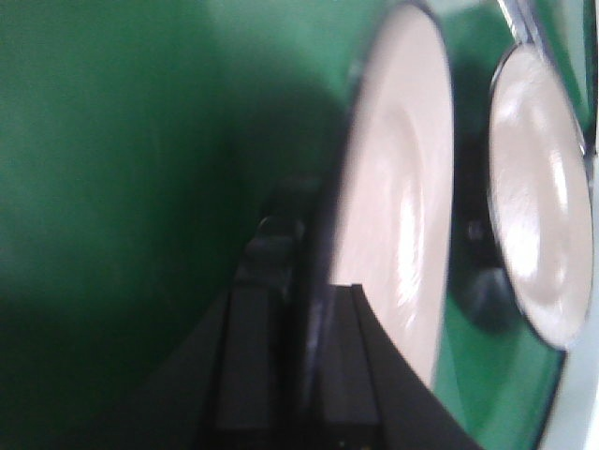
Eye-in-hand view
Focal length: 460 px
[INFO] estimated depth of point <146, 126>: 16.3 cm
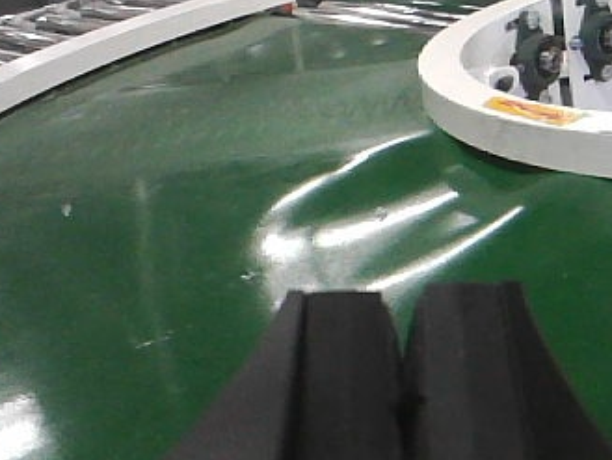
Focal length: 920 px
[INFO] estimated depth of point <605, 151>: 56.8 cm
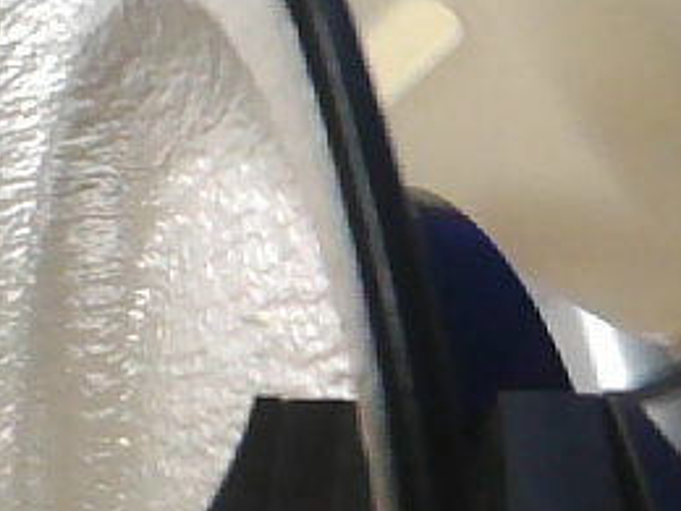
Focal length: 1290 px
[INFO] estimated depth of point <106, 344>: 24.3 cm
